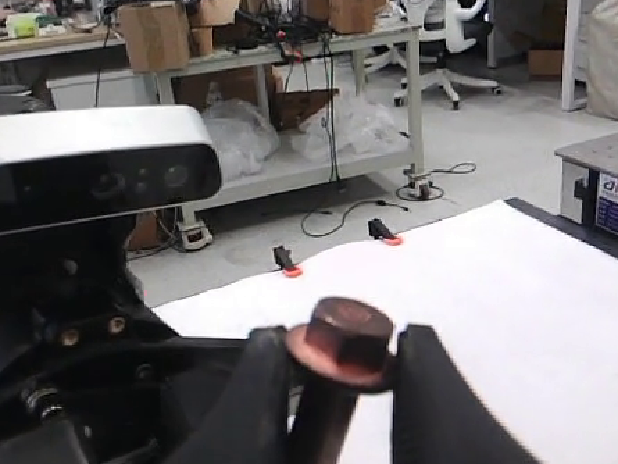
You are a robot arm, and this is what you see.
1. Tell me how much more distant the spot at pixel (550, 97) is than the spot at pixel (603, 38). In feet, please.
Approximately 2.1 ft.
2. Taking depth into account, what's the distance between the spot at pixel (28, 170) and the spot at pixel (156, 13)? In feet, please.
Approximately 7.5 ft.
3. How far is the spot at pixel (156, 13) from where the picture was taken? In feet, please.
Approximately 7.5 ft.
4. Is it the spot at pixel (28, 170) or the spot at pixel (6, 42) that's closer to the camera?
The spot at pixel (28, 170).
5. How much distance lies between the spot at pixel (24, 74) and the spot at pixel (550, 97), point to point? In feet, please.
Approximately 9.8 ft.
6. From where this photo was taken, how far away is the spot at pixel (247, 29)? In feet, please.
Approximately 8.6 ft.
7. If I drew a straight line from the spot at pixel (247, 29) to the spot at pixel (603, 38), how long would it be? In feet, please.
Approximately 6.6 ft.
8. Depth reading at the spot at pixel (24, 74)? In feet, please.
Approximately 9.5 ft.
